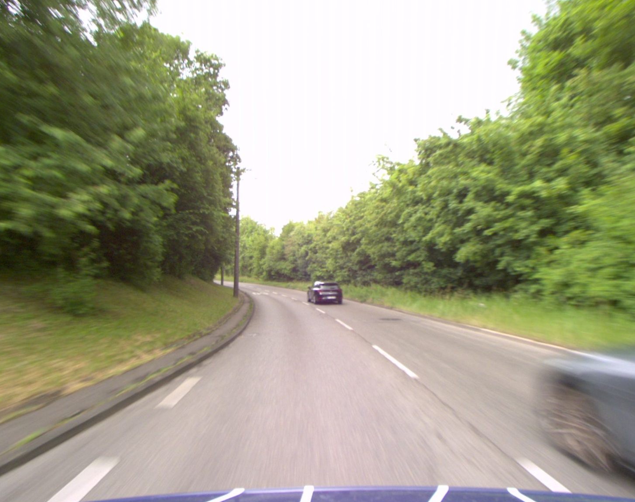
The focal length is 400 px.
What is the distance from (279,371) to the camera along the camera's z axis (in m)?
7.20

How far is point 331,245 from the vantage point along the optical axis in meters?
36.7

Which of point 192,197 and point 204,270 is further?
point 204,270

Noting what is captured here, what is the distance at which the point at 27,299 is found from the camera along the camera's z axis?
8.15 meters

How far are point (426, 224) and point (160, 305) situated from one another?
37.9 feet

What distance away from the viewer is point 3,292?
8364 mm

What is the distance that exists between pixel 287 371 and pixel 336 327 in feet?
20.0

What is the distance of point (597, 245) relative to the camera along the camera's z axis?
997cm

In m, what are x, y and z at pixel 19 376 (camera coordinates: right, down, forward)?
(-4.16, 1.75, 5.31)

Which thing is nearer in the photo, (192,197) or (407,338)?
(407,338)

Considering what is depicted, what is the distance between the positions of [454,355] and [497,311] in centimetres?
381

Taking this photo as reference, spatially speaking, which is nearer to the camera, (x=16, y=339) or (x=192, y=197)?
(x=16, y=339)

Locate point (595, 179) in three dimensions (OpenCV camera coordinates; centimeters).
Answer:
(846, -211, 1251)

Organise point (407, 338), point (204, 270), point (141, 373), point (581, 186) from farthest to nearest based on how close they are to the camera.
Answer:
point (204, 270)
point (581, 186)
point (407, 338)
point (141, 373)

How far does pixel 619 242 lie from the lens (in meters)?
8.78

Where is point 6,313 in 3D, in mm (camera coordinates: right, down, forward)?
(-6036, 1217, 7496)

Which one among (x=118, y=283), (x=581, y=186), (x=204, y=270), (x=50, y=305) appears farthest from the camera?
(x=204, y=270)

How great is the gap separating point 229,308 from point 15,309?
1229 cm

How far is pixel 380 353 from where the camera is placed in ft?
28.5

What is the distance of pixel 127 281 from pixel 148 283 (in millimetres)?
817

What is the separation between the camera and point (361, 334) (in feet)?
38.2

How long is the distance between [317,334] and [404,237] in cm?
933

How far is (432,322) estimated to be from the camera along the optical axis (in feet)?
45.8
